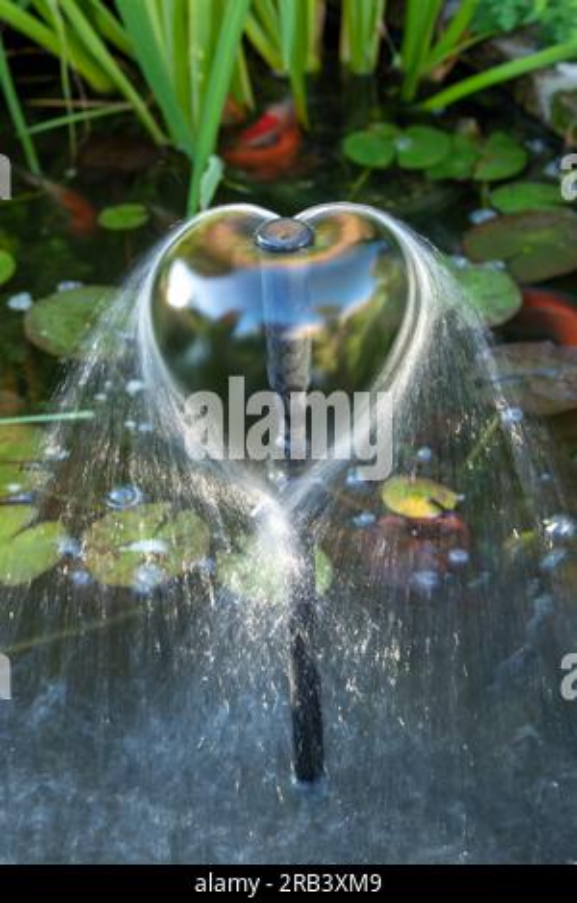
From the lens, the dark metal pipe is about 119 cm away.
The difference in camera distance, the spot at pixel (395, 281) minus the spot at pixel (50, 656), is -32 cm.
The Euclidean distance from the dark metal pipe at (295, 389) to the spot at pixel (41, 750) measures 41 cm.
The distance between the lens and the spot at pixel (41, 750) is 144 cm.
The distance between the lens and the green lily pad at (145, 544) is 157 cm.
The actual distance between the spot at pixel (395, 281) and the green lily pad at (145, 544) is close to 46 cm.
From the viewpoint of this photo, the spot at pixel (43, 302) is 189 cm away.
